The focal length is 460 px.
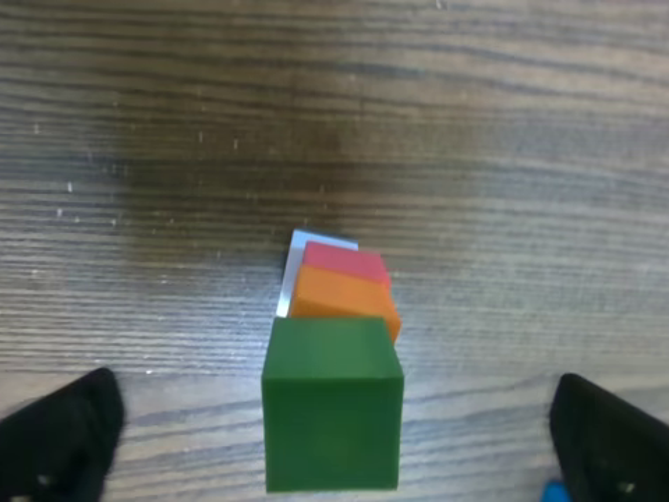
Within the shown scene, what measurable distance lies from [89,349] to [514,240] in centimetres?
18.2

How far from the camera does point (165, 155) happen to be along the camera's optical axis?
17.3 centimetres

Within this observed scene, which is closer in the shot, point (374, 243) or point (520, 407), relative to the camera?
point (374, 243)

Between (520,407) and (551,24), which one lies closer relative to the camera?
(551,24)

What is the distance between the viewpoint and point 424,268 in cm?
18.7

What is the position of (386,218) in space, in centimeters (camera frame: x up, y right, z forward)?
(1.3, 2.1, 18.1)

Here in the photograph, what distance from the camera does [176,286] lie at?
18.5cm

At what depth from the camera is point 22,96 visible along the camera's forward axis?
167mm

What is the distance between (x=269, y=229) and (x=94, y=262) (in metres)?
0.07

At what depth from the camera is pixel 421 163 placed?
17.7 centimetres

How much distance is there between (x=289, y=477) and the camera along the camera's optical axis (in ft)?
0.30

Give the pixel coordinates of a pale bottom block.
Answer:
(289,279)

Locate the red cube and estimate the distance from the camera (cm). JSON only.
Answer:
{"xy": [344, 255], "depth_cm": 15.2}

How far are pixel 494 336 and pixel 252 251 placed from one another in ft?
0.35

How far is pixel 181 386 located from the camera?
0.643ft

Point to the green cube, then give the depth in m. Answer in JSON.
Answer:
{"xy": [332, 403], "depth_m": 0.088}

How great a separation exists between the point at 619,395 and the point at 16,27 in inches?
11.23

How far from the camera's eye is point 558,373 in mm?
201

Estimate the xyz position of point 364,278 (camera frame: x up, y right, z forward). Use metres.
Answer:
(-0.008, 0.009, 0.136)

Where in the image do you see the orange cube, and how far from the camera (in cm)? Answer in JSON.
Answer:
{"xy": [339, 296], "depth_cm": 12.0}

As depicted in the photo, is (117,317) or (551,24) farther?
(117,317)
